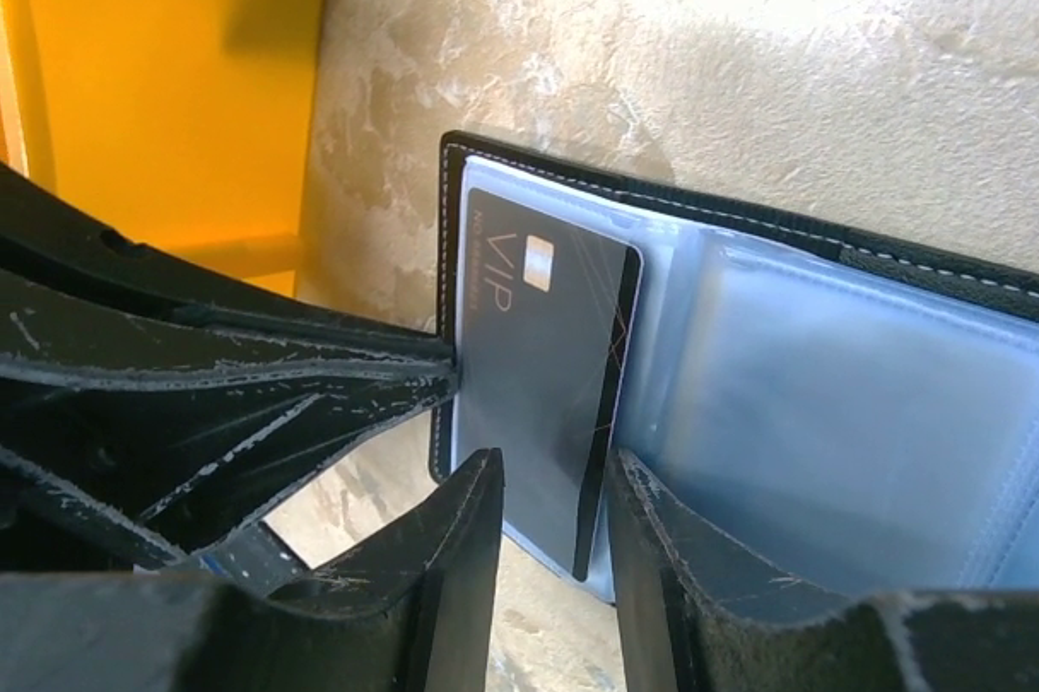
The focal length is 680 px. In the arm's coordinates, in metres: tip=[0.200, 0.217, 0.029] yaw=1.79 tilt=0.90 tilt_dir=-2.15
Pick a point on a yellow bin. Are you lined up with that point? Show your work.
Yellow bin: at (158, 81)
Spot straight below the gripper: (582, 450)
Error right in the picture ~ -0.096 m
Error up in the picture ~ 0.084 m
Picture right, in the arm's axes = (cos(yaw), sin(yaw)) = (cos(1.79), sin(1.79)) = (-0.217, 0.976)
Picture up, in the arm's axes = (-sin(yaw), cos(yaw)) = (-0.976, -0.217)
Move = error right * picture right + error up * picture up = -0.096 * (-0.217, 0.976) + 0.084 * (-0.976, -0.217) = (-0.061, -0.112) m
Target = tip + move = (0.200, 0.217) + (-0.061, -0.112) = (0.139, 0.105) m
Length of the move = sqrt((-0.061)**2 + (-0.112)**2) = 0.128 m
Lined up (within 0.02 m)? 0.128 >= 0.02, so no
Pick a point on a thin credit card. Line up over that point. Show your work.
Thin credit card: at (545, 286)
Spot straight below the gripper: (582, 450)
Error right in the picture ~ -0.009 m
Error up in the picture ~ 0.037 m
Picture right, in the arm's axes = (cos(yaw), sin(yaw)) = (cos(1.79), sin(1.79)) = (-0.217, 0.976)
Picture up, in the arm's axes = (-sin(yaw), cos(yaw)) = (-0.976, -0.217)
Move = error right * picture right + error up * picture up = -0.009 * (-0.217, 0.976) + 0.037 * (-0.976, -0.217) = (-0.034, -0.017) m
Target = tip + move = (0.200, 0.217) + (-0.034, -0.017) = (0.166, 0.200) m
Length of the move = sqrt((-0.034)**2 + (-0.017)**2) = 0.038 m
Lined up before the move (within 0.02 m)? 0.038 >= 0.02, so no
